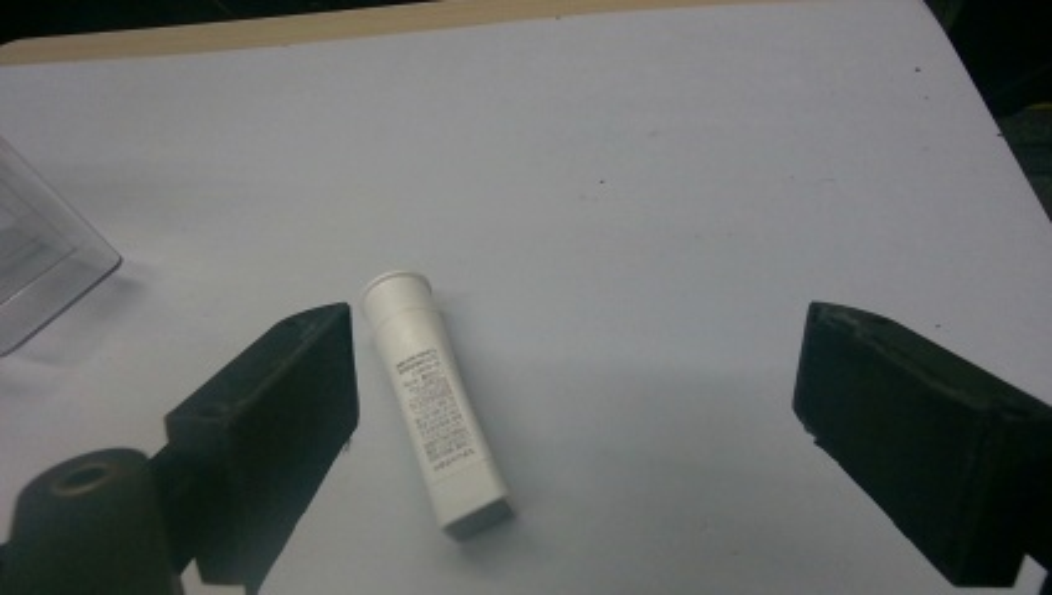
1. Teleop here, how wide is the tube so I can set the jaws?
1.9cm
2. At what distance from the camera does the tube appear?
15.8cm
